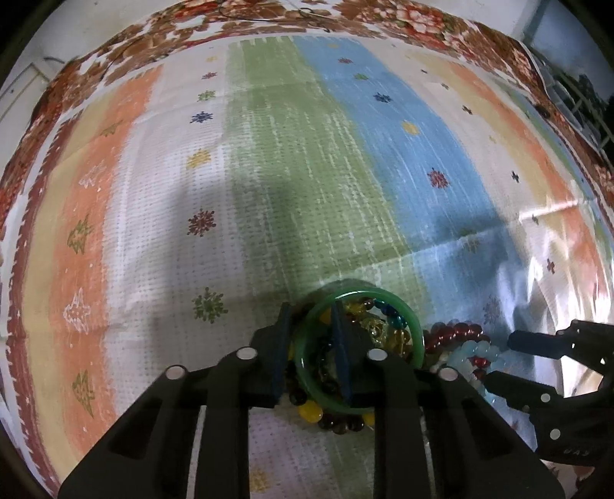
Which object, the striped tablecloth at (268, 161) or the surface at (352, 73), has more distance to the camera?

surface at (352, 73)

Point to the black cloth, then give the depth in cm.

No black cloth visible.

